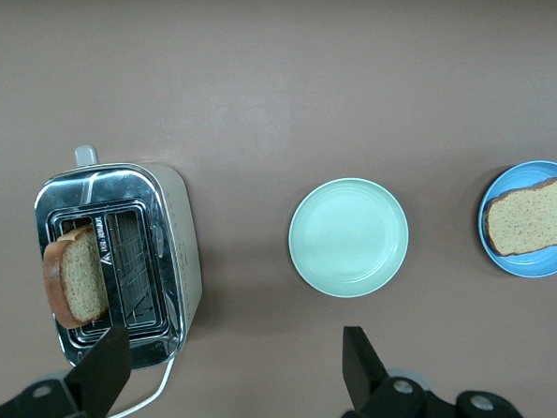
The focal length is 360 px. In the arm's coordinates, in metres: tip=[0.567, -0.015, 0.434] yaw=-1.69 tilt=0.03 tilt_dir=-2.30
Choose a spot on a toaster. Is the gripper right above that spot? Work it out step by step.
Toaster: pixel (118, 259)
Where the gripper would land: (248, 206)
Gap right in the image ≈ -0.153 m
Gap up in the image ≈ -0.036 m
Image right, in the arm's axes = (cos(yaw), sin(yaw)) = (cos(-1.69), sin(-1.69)) = (-0.119, -0.993)
Image up, in the arm's axes = (-sin(yaw), cos(yaw)) = (0.993, -0.119)
Move = gap right × image right + gap up × image up = -0.153 × (-0.119, -0.993) + (-0.036) × (0.993, -0.119) = (-0.018, 0.156) m
Target = tip + move = (0.567, -0.015) + (-0.018, 0.156) = (0.549, 0.141) m
Length of the move = √((-0.018)² + 0.156²) = 0.157 m
Lined up (within 0.02 m)? 0.157 ≥ 0.02, so no
